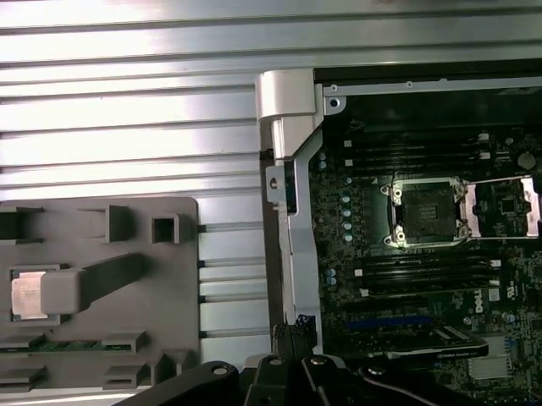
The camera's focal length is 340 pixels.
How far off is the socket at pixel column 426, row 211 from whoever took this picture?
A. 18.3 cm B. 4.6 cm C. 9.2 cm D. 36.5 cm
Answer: D.
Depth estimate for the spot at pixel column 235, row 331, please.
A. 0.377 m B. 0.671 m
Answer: A.
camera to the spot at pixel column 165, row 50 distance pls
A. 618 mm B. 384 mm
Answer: B.
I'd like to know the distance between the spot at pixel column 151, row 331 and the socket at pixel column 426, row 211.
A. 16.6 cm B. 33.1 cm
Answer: B.
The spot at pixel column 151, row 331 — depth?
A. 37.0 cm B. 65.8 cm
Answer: A.
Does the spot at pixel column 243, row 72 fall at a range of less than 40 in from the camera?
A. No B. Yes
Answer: B.
